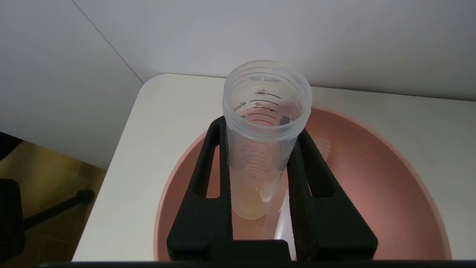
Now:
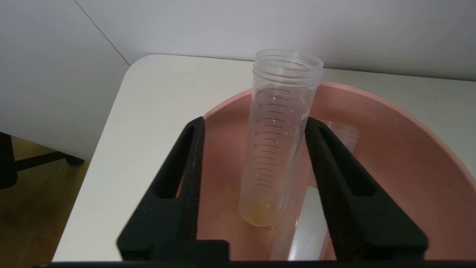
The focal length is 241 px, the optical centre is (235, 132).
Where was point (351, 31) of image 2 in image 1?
[344, 56]
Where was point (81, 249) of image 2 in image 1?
[97, 253]
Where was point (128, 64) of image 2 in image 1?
[141, 82]
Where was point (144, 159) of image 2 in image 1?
[155, 170]
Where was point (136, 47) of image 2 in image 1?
[149, 68]
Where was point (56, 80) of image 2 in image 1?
[75, 96]
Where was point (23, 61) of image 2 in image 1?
[48, 79]
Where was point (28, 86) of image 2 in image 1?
[49, 101]
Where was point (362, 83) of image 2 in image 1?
[356, 102]
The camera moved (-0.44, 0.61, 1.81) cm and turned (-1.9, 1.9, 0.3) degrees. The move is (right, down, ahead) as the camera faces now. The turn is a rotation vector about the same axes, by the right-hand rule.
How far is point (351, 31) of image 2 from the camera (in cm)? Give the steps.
Match in image 1: (344, 56)
Lens distortion: small
Corrected for the turn = (344, 56) rotated by (1.9, -1.9, -0.3) degrees = (335, 48)
Shift in y = 48 - 31 = 17 px
Pixels from centre = 48 - 132 = -84 px
Depth = (focal length * move down - pixels from centre * move ahead) / shift = (241 * 0.61 - (-84) * 1.81) / 17 = (147.01 - (-152.04)) / 17 = 299.05 / 17 = 17.6 cm
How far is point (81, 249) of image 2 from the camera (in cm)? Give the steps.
Match in image 1: (97, 253)
Lens distortion: small
Corrected for the turn = (97, 253) rotated by (1.9, -1.9, -0.3) degrees = (89, 246)
Shift in x = 89 - 81 = 8 px, too small to triangulate
Depth by eye ≈ 18.7 cm
